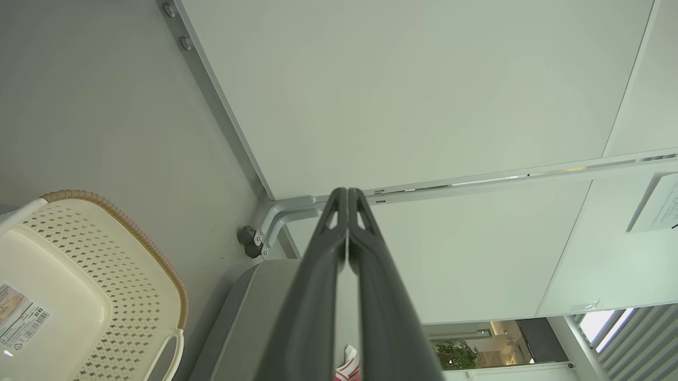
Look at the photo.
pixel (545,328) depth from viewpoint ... 151.2 inches.
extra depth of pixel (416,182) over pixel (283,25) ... 10.8 inches.
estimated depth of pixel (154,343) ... 16.0 inches.
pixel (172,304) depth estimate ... 17.3 inches.
